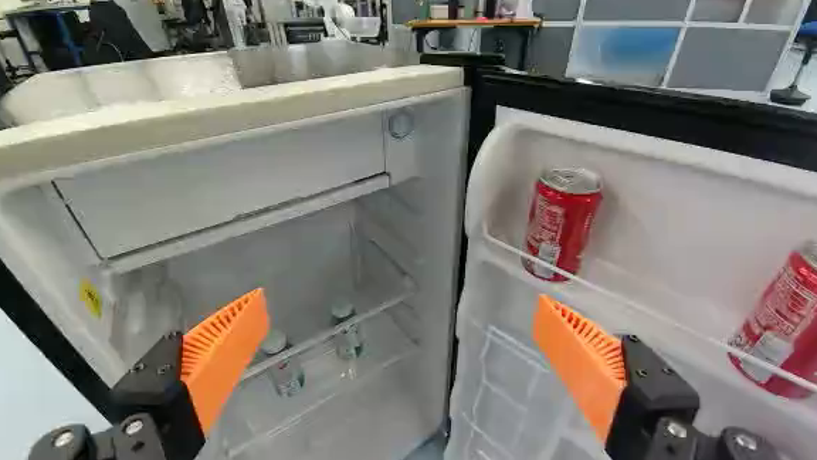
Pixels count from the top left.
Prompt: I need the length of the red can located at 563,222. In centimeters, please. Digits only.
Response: 10.7

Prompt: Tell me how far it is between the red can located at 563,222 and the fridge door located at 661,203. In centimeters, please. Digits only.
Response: 8.1

